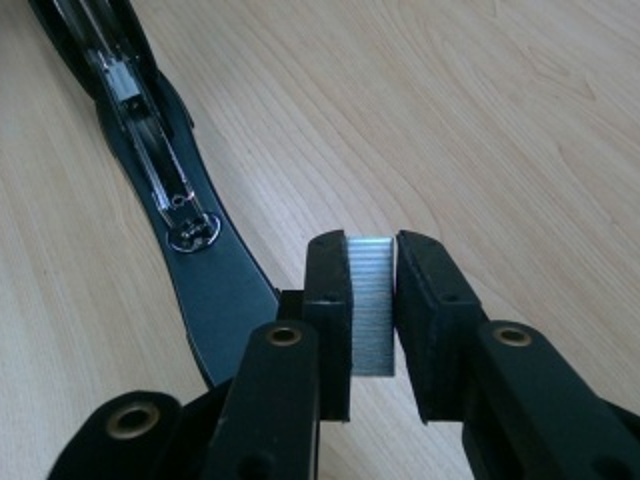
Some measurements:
- Could you tell me how far apart the staple strip located at 371,305 and the stapler located at 211,271 really are? (in cm) Reply in plain English.
- I'd say 14.3cm.
- Could you check which is nearer to the camera, point 239,279 or the staple strip located at 371,305? Reply in plain English.
- Should be the staple strip located at 371,305.
- Can you tell how far the stapler located at 211,271 is from the camera? (in cm) Reply in plain English.
- 22.7cm or so.
- How far is point 245,291 from where the picture was taken? (in cm) Reply in plain English.
- The camera is 22.2cm from point 245,291.
- What distance separates point 171,389 from point 239,279? (in cm) Reply in plain English.
- It comes to 6.3cm.
- Distance of point 601,229 from the lens? (in cm) Reply in plain English.
- I'd say 24.4cm.
- Give me the depth of point 145,249. (in cm) Reply in plain English.
- Approximately 25.0cm.
